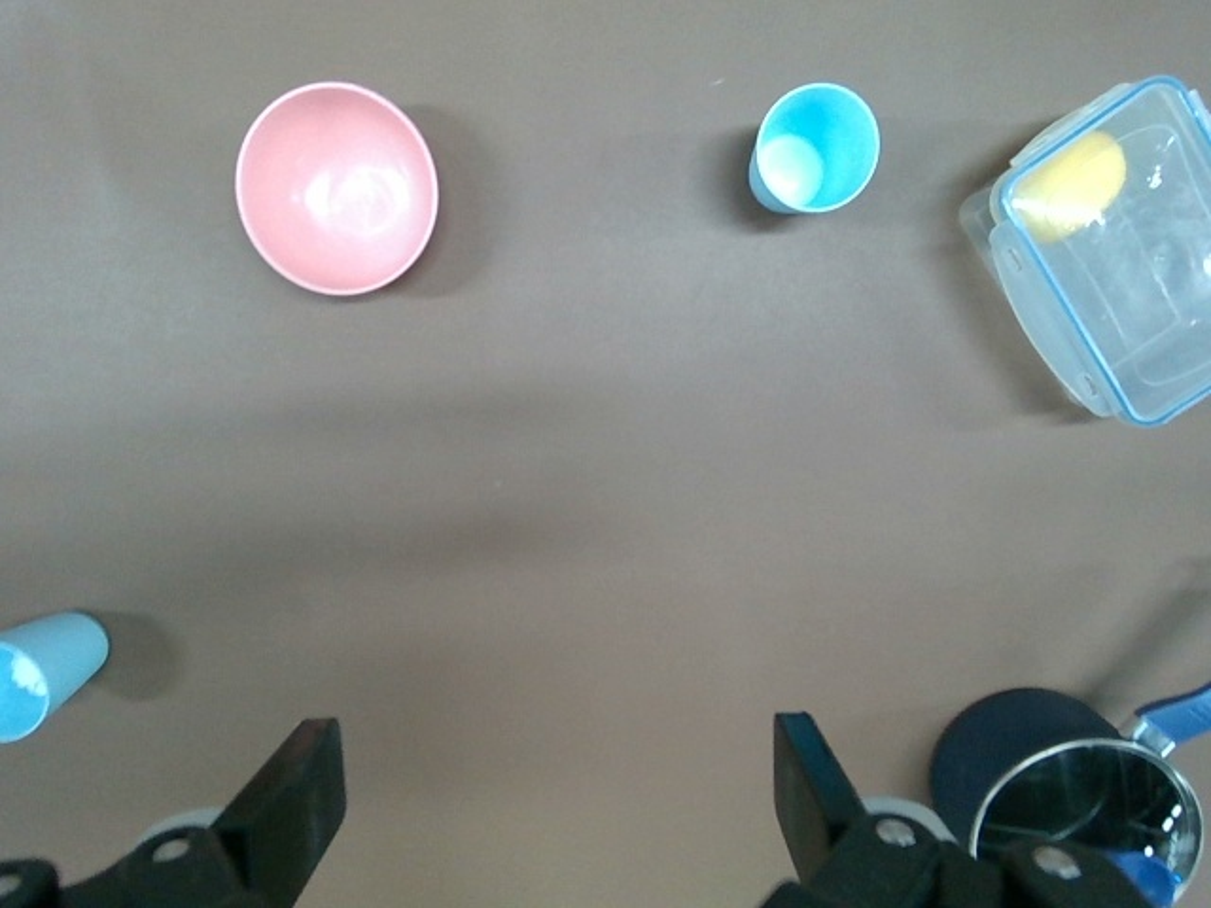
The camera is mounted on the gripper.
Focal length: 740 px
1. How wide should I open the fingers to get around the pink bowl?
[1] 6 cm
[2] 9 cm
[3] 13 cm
3
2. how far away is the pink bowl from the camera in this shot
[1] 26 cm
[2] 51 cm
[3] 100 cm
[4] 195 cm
2
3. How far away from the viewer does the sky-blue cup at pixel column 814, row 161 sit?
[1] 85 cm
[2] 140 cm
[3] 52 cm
3
